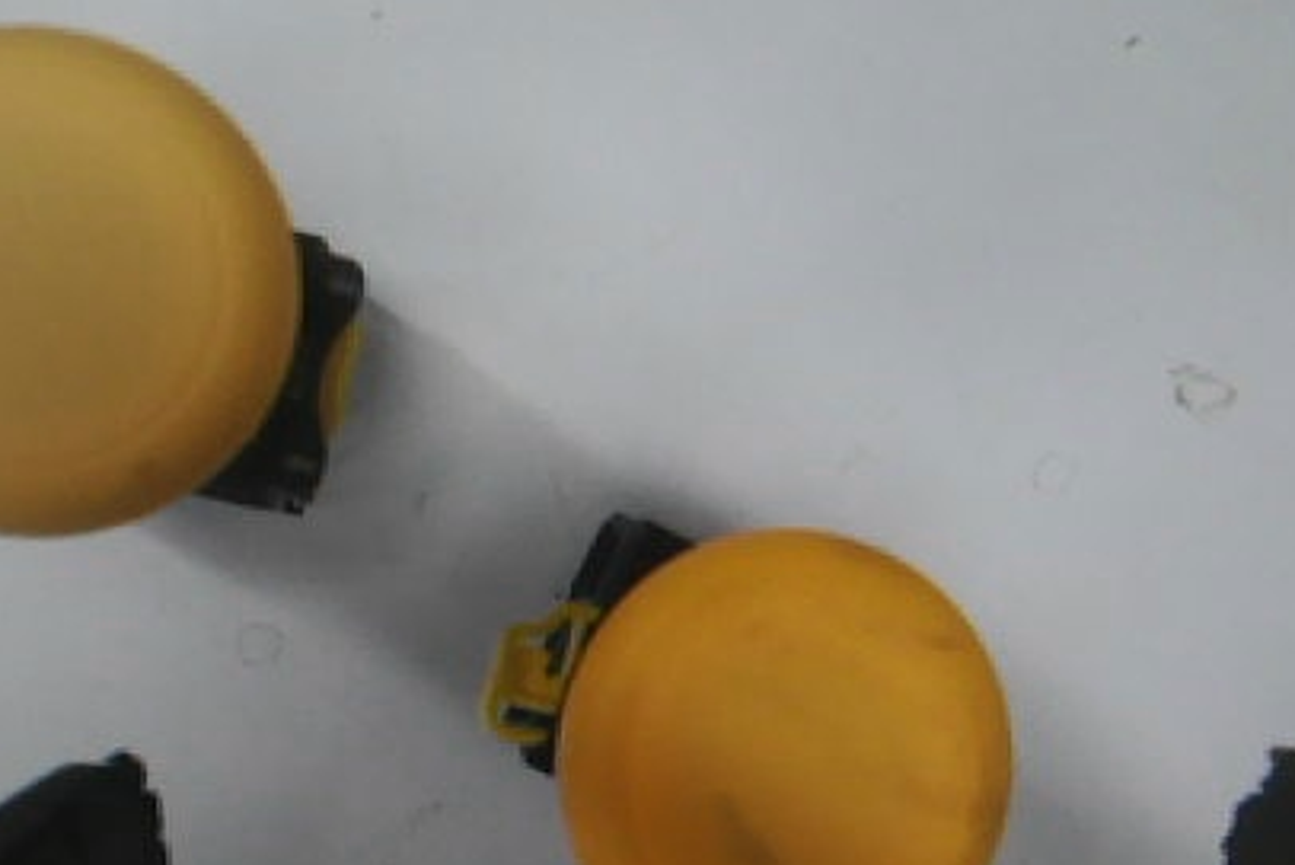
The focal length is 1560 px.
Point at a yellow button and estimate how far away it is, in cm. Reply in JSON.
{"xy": [33, 260], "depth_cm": 11.9}
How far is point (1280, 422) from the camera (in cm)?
21.5
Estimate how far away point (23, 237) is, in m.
0.12
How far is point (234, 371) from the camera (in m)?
0.12
